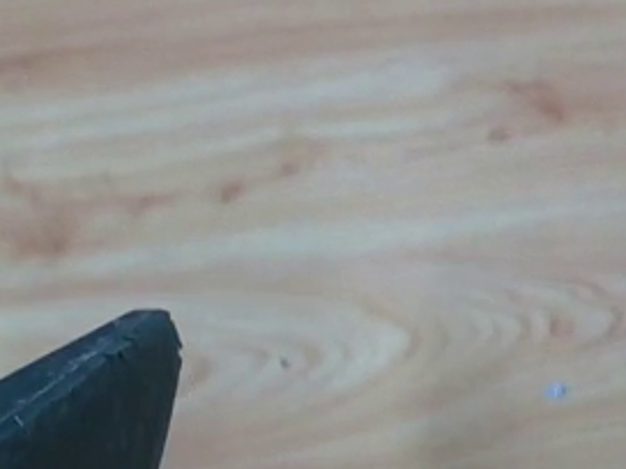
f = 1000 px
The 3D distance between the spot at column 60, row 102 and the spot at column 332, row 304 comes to 147mm.
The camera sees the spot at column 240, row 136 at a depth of 370mm.
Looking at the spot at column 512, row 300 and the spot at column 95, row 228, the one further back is the spot at column 95, row 228.
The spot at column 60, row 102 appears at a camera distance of 402mm.
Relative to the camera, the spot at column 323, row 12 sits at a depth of 386mm.
